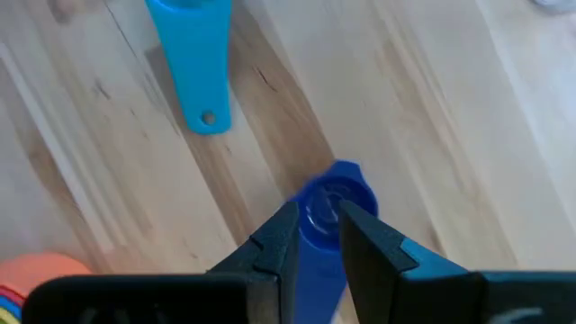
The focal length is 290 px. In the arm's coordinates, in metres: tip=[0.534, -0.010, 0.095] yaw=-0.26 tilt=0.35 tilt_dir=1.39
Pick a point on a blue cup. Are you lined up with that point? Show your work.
Blue cup: pixel (328, 211)
Going straight down, the gripper lands at: (313, 191)
Error right in the image ≈ 0.010 m
Error up in the image ≈ -0.016 m
Image right, in the arm's axes = (cos(yaw), sin(yaw)) = (cos(-0.26), sin(-0.26)) = (0.966, -0.257)
Image up, in the arm's axes = (-sin(yaw), cos(yaw)) = (0.257, 0.966)
Move = error right × image right + error up × image up = 0.010 × (0.966, -0.257) + (-0.016) × (0.257, 0.966) = (0.006, -0.018) m
Target = tip + move = (0.534, -0.010) + (0.006, -0.018) = (0.540, -0.028) m
Length of the move = √(0.006² + (-0.018)²) = 0.019 m
Lined up (within 0.02 m)? 0.019 < 0.02, so yes
